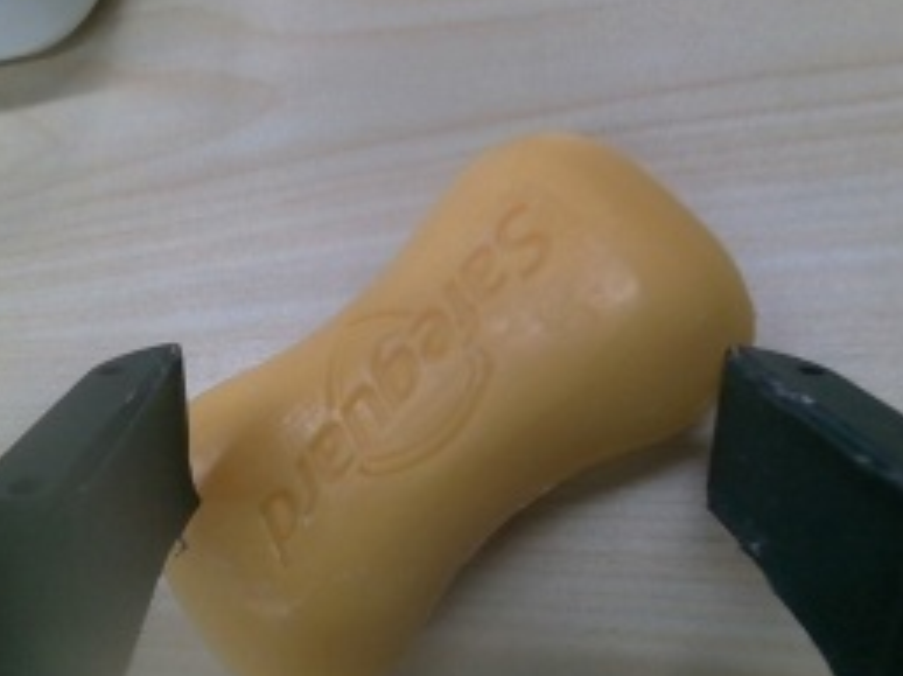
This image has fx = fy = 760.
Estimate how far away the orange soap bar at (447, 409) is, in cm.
10.4
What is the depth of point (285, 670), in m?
0.104
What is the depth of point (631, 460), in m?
0.120
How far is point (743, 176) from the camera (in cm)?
12.6
